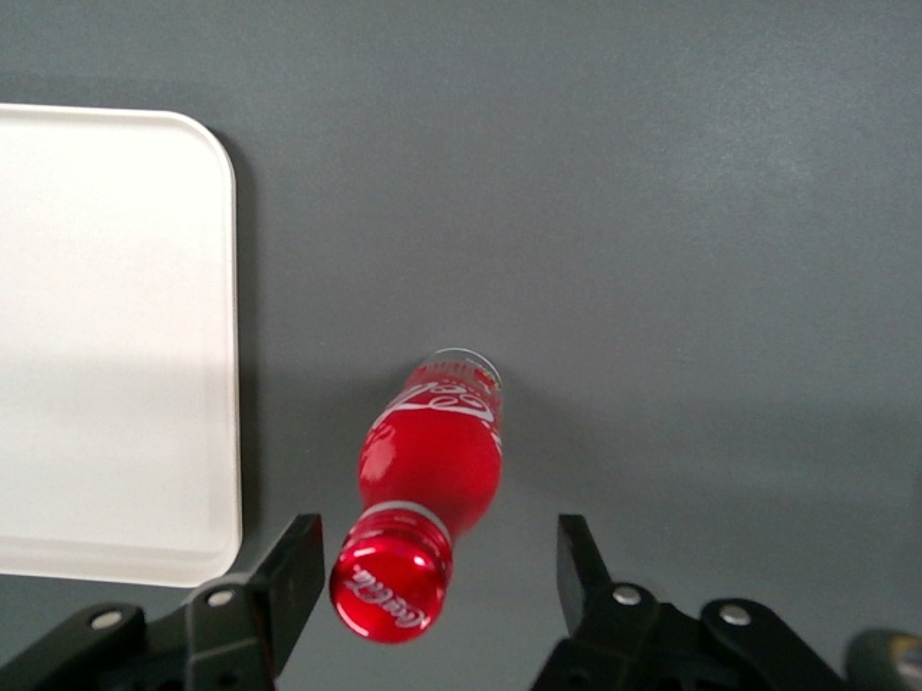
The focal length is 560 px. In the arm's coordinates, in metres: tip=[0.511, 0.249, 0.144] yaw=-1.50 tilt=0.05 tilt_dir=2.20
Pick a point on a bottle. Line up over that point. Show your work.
Bottle: at (430, 459)
Where the gripper would land: (432, 536)
Offset right in the picture ≈ -0.003 m
Offset up in the picture ≈ 0.014 m
Picture right, in the arm's axes = (cos(yaw), sin(yaw)) = (cos(-1.50), sin(-1.50)) = (0.071, -0.997)
Picture up, in the arm's axes = (-sin(yaw), cos(yaw)) = (0.997, 0.071)
Move = offset right × picture right + offset up × picture up = -0.003 × (0.071, -0.997) + 0.014 × (0.997, 0.071) = (0.014, 0.004) m
New position = tip + move = (0.511, 0.249) + (0.014, 0.004) = (0.525, 0.253) m
Distance to move = √(0.014² + 0.004²) = 0.015 m
Lined up to begin with (within 0.02 m)? 0.015 < 0.02, so yes
